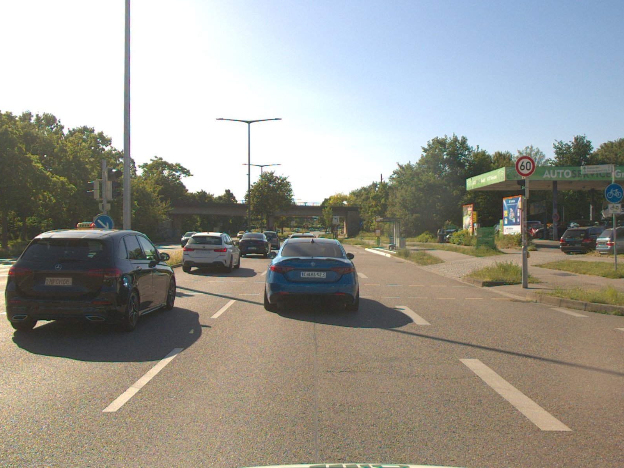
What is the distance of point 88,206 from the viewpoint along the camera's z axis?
2737 inches

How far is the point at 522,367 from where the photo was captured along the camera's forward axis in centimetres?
746

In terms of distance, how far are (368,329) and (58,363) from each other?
4.75 metres

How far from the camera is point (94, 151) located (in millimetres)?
77957

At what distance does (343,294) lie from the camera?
1137 centimetres

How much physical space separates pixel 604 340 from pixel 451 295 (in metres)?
7.19

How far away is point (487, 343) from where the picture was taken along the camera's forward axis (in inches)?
358

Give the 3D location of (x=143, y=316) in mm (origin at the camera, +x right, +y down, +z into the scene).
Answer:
(-2715, 1258, 10220)

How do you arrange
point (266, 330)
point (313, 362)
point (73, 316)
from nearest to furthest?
point (313, 362), point (73, 316), point (266, 330)

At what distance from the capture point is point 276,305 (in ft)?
37.8

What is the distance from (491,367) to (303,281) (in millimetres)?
4664

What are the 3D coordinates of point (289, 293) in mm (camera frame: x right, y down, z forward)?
(-394, 1022, 11350)

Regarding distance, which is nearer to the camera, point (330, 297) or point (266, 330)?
point (266, 330)

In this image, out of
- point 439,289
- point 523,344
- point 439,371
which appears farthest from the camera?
point 439,289

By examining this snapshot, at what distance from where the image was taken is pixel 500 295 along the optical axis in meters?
16.7

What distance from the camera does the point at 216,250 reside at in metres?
22.6

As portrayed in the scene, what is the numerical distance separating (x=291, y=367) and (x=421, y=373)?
148 centimetres

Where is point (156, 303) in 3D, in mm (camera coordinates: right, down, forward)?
(-3036, 1300, 12392)

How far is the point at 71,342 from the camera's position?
8.80 metres

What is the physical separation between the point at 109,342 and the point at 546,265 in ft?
70.3

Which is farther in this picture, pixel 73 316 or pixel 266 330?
pixel 266 330

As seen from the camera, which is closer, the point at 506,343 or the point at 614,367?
the point at 614,367

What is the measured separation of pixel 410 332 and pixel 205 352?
137 inches
